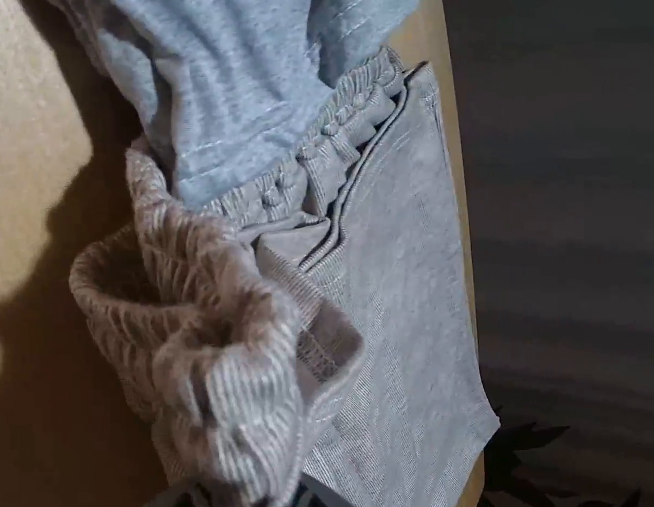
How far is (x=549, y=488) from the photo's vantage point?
44.99 inches

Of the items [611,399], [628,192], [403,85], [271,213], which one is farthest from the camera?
[611,399]

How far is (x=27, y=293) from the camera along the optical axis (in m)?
0.144

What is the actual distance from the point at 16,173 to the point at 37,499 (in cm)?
10.3

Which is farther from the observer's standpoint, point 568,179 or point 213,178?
point 568,179

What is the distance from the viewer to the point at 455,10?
882 mm

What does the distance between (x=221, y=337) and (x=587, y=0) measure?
875mm

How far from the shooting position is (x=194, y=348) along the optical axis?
108mm

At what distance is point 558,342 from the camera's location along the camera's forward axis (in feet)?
3.798

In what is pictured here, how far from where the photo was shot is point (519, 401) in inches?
51.75

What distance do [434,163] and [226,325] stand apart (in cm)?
25.8

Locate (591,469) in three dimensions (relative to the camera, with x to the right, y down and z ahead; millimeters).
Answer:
(708, 552, 1342)

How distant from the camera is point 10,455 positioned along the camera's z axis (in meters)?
0.141

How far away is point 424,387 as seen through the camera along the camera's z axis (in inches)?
16.06

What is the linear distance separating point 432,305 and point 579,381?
3.175 ft

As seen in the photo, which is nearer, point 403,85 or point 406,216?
point 403,85

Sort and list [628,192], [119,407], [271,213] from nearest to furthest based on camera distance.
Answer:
[119,407]
[271,213]
[628,192]

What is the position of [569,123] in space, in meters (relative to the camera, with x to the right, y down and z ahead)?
(0.399, -0.217, 0.896)

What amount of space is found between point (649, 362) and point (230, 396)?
120.6 cm

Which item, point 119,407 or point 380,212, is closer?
point 119,407

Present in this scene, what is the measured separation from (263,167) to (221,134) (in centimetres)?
2.1

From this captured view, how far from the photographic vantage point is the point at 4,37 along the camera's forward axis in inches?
5.23

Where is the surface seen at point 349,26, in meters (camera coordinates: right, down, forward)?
(0.008, -0.078, 0.186)
